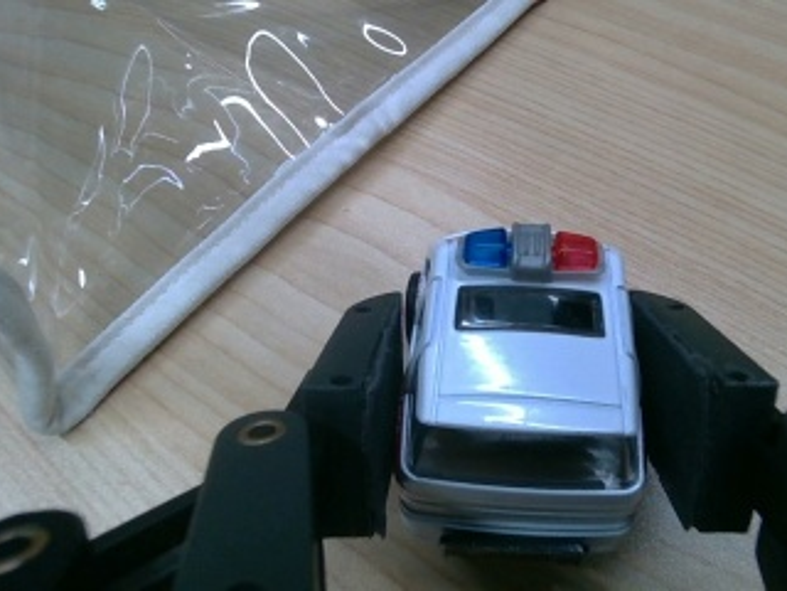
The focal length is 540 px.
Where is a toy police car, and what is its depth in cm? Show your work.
Position in the image: (522, 424)
Opposite edges: (409, 390), (638, 390)
Apparent span = 638 − 409 = 229 px
Physical span ≈ 3.2 cm
Distance = focal length × physical span / apparent span = 540 × 3.2 / 229 = 7.5 cm
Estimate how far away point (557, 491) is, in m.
0.070
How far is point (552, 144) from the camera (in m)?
0.153
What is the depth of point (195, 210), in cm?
14.1
